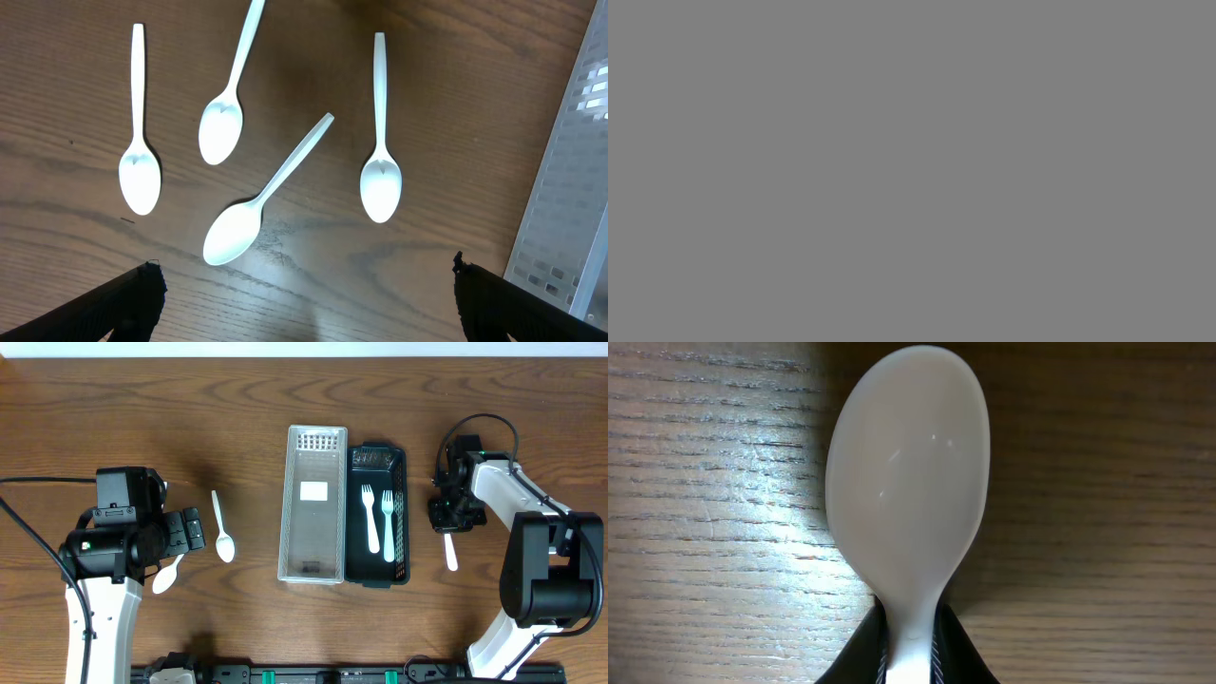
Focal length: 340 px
**Straight-line distance, the white plastic spoon @ (905, 476) to the surface at (711, 413)?
A: 2cm B: 4cm**
B

**Estimate the extra distance from the camera to the surface at (982, 618) compared with the surface at (673, 504).
A: 2cm B: 7cm C: 4cm D: 1cm**
A

**How far off is the surface at (834, 536) from whoever took this picture?
A: 1cm B: 2cm C: 8cm D: 4cm**
C

**Estimate depth: the surface at (711, 413).
A: 2cm B: 1cm C: 4cm D: 7cm**
D

**From the camera's point of view, is the surface at (710, 444) more than 15cm away?
A: No B: Yes**
A

**How far into the scene is the white plastic spoon @ (905, 476), counting from the camera?
A: 5cm B: 3cm C: 2cm D: 7cm**
D

**What distance separates the surface at (829, 544) from the camera?
A: 9cm B: 4cm**
A

**depth of the surface at (1179, 408)
A: 4cm B: 11cm C: 7cm D: 19cm**
C

